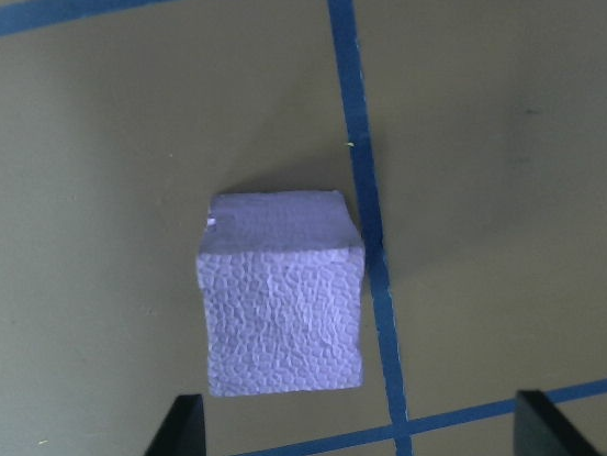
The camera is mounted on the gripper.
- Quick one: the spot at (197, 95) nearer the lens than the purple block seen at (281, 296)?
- no
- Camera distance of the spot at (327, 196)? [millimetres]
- about 224 mm
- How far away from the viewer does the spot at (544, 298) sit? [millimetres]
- about 258 mm
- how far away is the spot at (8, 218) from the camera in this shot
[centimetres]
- about 23 cm
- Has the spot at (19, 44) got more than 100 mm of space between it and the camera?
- yes
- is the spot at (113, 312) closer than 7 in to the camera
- no
